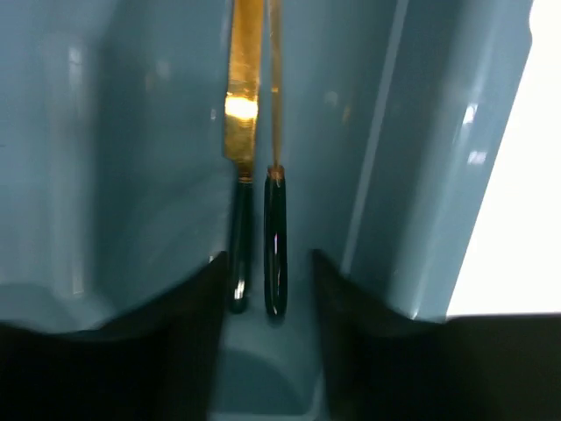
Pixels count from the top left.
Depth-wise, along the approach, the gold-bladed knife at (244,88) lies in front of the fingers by 8.4 cm.
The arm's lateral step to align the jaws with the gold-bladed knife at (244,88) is 1.4 cm left.
